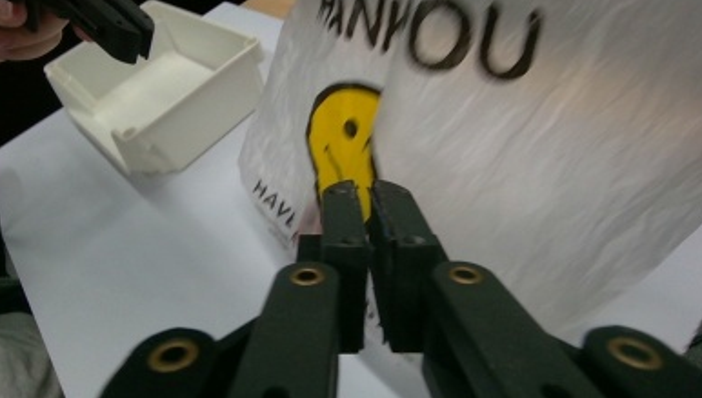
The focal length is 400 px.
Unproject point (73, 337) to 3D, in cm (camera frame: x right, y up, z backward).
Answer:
(-26.1, -13.0, -36.0)

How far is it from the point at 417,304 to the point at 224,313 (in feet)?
0.987

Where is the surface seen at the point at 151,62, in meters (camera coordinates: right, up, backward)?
(-0.333, 0.228, -0.648)

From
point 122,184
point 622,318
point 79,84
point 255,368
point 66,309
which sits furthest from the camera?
point 79,84

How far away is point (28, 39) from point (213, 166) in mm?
226

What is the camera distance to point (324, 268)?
74 millimetres

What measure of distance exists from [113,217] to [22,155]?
273 millimetres

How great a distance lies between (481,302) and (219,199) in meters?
0.401

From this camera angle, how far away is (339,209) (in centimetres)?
9.5

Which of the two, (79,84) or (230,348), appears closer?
(230,348)

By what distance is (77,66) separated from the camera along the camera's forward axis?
56.3 centimetres

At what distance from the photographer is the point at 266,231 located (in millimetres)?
384

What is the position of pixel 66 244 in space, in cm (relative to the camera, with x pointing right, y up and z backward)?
(-32.6, -5.2, -44.0)

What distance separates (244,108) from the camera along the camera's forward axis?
1.620ft

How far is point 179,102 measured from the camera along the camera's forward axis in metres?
0.420

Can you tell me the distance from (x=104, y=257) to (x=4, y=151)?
0.364 meters

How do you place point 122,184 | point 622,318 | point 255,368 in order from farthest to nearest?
point 122,184 > point 622,318 > point 255,368

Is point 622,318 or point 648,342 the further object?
point 622,318

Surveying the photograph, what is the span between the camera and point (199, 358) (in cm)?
5.3

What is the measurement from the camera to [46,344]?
1.190 feet

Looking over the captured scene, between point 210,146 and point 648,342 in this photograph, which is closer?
point 648,342

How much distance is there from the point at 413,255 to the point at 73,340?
41.0 cm

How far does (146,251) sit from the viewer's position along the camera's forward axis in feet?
1.330
